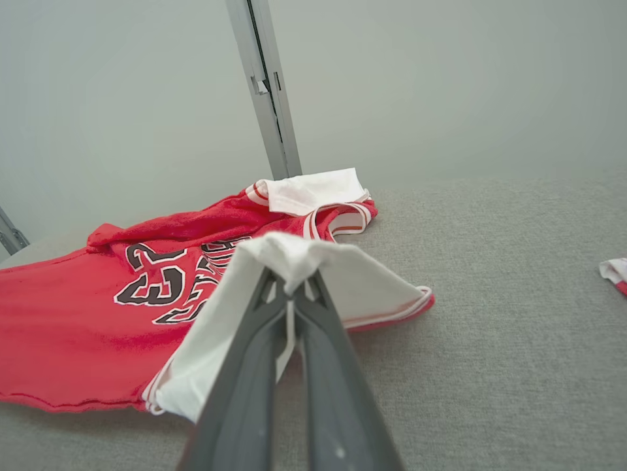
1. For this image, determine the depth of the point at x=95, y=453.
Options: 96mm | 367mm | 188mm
188mm
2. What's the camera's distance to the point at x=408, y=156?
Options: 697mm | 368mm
697mm
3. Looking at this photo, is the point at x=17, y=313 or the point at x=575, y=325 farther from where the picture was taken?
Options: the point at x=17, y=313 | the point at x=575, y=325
the point at x=17, y=313
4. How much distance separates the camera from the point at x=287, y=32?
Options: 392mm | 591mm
591mm
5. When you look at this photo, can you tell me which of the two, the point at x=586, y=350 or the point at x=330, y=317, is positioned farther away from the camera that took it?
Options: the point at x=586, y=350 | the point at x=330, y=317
the point at x=586, y=350
